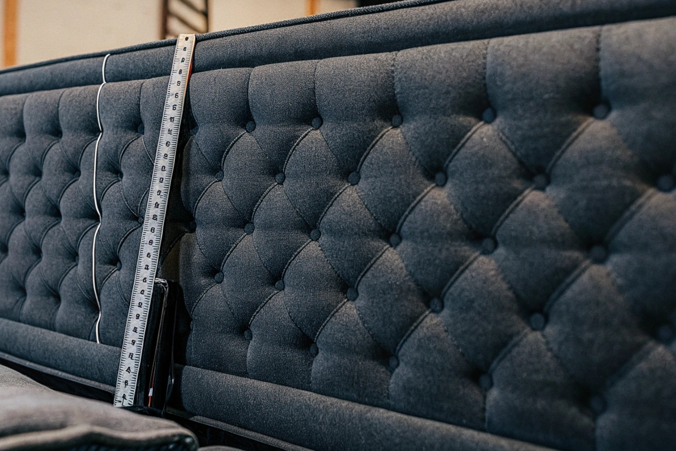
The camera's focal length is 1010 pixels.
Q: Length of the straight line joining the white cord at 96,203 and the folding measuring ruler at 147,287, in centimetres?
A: roughly 19.4 centimetres
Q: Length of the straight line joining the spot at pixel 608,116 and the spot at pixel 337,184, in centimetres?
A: roughly 42.5 centimetres
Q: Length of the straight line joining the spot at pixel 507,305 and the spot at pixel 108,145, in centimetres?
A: roughly 74.8 centimetres
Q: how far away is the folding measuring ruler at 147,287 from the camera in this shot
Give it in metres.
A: Looks like 1.687 metres.
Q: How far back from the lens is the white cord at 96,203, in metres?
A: It's about 1.770 metres away.
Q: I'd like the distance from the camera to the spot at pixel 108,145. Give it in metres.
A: About 1.764 metres.
